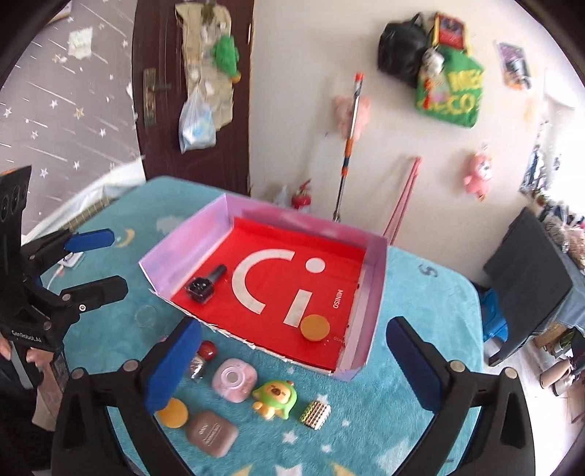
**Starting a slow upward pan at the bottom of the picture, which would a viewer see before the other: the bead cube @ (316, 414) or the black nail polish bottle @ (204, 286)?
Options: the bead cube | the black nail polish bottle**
the bead cube

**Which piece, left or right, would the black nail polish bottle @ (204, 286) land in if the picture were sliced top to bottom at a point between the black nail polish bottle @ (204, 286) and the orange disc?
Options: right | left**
left

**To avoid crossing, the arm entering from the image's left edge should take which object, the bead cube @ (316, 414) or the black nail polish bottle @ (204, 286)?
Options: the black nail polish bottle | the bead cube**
the black nail polish bottle

